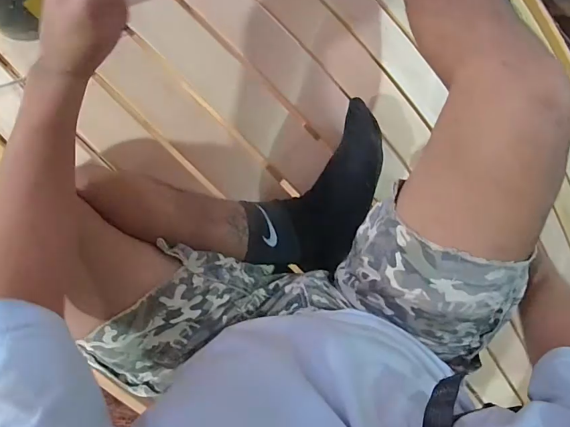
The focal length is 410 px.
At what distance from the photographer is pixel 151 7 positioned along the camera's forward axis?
490mm

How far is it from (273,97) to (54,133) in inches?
12.63

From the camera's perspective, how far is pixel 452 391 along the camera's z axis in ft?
0.843

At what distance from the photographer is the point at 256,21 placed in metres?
0.528

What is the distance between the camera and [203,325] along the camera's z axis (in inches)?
17.12

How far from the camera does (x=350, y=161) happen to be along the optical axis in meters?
0.545

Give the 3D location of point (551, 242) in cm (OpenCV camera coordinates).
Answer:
(58.1, 6.9, 75.4)

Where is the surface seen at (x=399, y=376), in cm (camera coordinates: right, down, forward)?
(10.2, 13.9, 32.6)

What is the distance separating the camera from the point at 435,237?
362 millimetres

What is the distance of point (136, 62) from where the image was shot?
1.627 feet

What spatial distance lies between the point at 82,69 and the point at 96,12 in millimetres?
54

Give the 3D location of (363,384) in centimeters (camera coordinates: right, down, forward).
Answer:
(6.6, 13.5, 30.4)

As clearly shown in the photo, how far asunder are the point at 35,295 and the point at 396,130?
53.0 cm

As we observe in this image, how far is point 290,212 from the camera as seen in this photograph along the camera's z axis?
53.8 cm

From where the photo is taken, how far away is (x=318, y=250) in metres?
0.527
